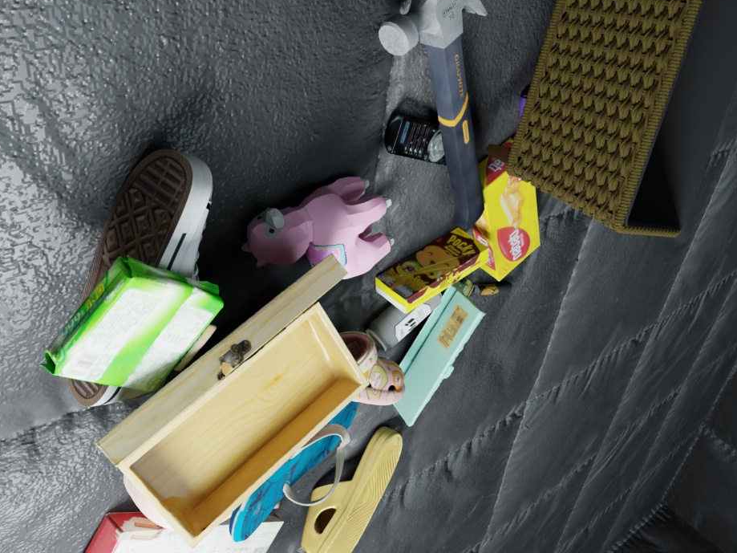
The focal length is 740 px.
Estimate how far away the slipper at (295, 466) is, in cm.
90.7
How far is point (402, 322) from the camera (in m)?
0.962
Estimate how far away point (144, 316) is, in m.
0.559
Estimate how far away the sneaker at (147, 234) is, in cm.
65.0
